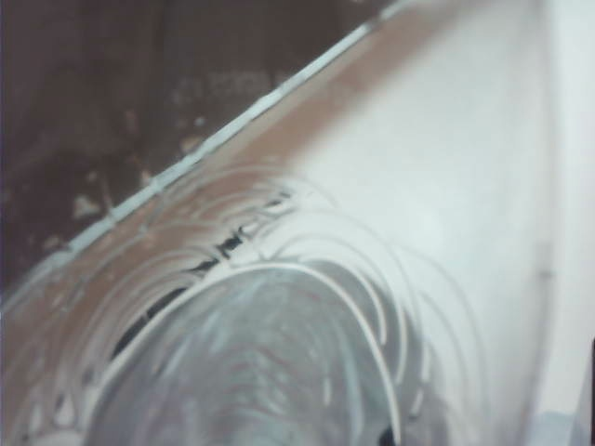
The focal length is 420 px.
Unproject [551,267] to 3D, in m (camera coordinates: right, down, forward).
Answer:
(0.150, 0.026, 0.259)

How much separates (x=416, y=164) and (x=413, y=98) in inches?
4.43

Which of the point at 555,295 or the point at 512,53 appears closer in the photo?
the point at 555,295

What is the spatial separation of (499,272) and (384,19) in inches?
18.10

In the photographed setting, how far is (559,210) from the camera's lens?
0.944ft

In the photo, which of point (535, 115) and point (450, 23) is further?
point (450, 23)

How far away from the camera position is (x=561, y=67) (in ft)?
1.346

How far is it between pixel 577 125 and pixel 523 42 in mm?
169

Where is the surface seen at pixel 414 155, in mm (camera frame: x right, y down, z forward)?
(96, -61, 374)

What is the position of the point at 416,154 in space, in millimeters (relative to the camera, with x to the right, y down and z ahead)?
(99, -61, 373)

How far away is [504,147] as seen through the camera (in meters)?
0.349

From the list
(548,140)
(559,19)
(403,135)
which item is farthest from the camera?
(559,19)

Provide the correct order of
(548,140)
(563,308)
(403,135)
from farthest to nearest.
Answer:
1. (403,135)
2. (548,140)
3. (563,308)

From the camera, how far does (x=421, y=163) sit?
0.364 meters

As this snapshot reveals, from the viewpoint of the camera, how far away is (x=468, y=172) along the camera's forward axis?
1.113ft

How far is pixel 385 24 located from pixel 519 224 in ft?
1.384

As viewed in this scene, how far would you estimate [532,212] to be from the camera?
293mm

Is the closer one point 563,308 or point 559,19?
point 563,308

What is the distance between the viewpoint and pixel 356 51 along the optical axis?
0.562 m

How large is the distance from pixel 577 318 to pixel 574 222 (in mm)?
74

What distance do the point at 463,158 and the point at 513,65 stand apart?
159 mm

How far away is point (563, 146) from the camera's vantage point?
0.331 m

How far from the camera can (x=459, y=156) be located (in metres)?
0.356
